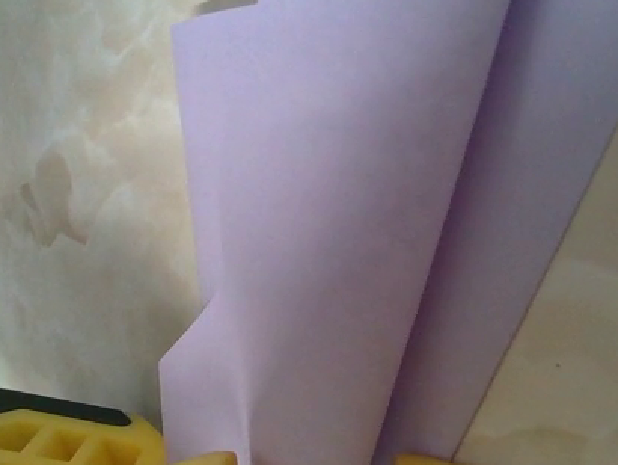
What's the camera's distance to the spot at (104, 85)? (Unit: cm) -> 14.3 cm
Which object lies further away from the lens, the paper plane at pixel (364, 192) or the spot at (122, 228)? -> the spot at (122, 228)
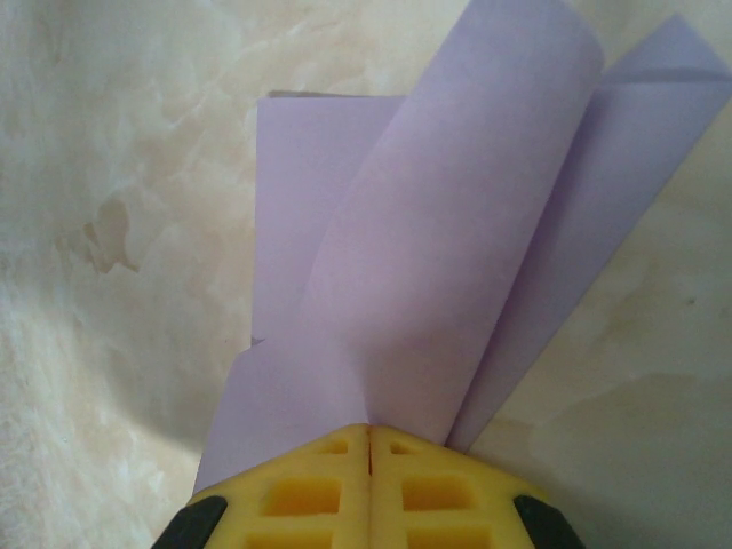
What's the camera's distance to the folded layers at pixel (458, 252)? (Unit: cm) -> 7.7 cm
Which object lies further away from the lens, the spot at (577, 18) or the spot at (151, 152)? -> the spot at (151, 152)
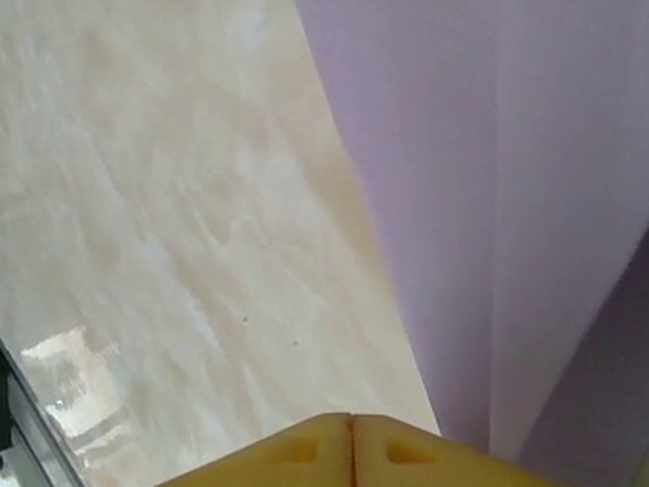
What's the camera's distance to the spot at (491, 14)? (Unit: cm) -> 8.6 cm
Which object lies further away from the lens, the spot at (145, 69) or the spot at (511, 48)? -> the spot at (145, 69)
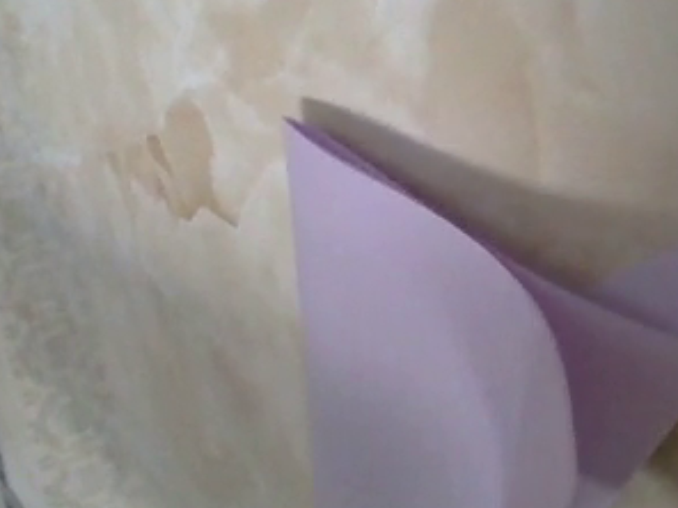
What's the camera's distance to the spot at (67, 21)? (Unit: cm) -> 24.9 cm
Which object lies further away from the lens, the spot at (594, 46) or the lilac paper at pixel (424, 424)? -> the lilac paper at pixel (424, 424)
